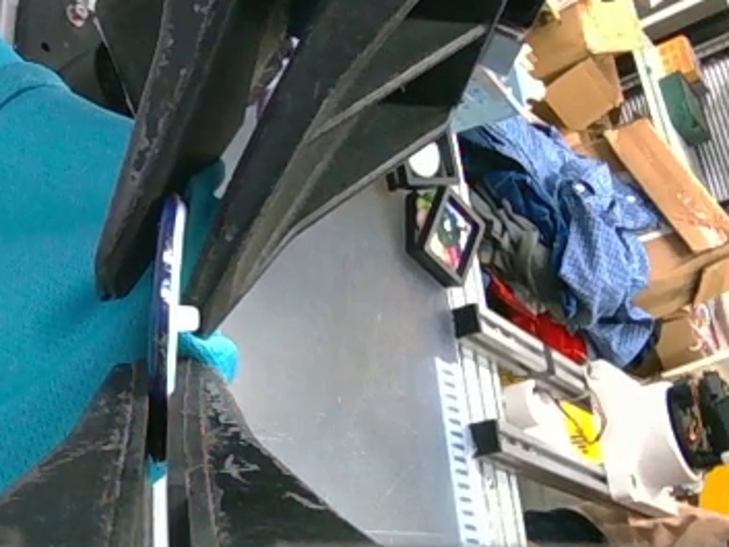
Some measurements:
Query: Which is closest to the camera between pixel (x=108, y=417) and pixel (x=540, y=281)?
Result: Pixel (x=108, y=417)
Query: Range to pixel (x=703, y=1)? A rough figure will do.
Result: About 427 cm
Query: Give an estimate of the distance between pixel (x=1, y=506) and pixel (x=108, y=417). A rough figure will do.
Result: About 3 cm
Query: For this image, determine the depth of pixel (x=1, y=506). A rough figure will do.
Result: About 8 cm
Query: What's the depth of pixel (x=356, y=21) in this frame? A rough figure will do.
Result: About 13 cm
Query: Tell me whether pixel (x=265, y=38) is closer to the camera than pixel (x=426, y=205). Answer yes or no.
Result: Yes
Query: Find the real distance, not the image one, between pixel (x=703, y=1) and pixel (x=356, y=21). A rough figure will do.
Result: About 454 cm
